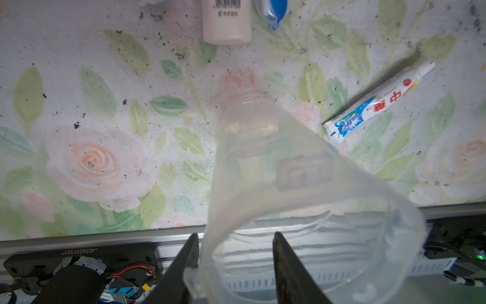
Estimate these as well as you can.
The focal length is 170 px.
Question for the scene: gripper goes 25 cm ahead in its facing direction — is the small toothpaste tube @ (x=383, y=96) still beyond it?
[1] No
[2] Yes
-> 1
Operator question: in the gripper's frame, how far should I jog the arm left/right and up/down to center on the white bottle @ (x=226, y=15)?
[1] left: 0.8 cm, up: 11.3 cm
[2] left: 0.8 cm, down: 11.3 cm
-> 1
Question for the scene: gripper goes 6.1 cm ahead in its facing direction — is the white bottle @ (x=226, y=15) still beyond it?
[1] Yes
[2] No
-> 1
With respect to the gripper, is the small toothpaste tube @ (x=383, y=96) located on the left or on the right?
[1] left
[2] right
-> 2
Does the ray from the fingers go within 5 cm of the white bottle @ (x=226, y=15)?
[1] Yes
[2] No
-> 2
